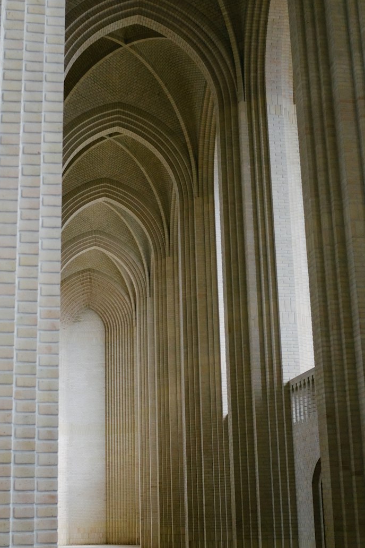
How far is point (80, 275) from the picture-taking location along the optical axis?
34.7 meters

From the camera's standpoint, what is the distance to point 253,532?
13.1m

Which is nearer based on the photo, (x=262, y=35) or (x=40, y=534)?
(x=40, y=534)

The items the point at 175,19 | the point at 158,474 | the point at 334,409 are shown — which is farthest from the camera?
the point at 158,474

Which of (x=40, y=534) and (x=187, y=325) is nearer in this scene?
(x=40, y=534)

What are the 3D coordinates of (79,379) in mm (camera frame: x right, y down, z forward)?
(-4790, 4890, 36184)

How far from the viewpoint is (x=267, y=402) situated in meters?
13.4

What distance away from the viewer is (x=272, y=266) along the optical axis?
13809 millimetres

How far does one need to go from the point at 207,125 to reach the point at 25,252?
51.9 feet

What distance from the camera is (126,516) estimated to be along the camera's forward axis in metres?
32.9

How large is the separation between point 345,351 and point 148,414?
19.5m

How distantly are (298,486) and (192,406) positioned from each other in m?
6.57

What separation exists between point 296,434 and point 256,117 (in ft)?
19.5

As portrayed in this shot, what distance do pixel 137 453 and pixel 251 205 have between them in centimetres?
2043

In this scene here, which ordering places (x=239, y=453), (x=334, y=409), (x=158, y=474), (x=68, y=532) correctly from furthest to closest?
(x=68, y=532) → (x=158, y=474) → (x=239, y=453) → (x=334, y=409)

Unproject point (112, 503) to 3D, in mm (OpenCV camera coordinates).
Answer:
(-3027, 9932, 33718)

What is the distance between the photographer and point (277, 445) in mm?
12976

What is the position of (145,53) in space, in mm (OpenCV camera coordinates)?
(-944, -5536, 19837)

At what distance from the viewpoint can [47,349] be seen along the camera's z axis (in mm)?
4303

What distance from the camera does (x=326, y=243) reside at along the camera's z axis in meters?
9.38

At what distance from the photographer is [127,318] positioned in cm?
3497

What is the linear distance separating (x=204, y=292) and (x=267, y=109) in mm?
5849
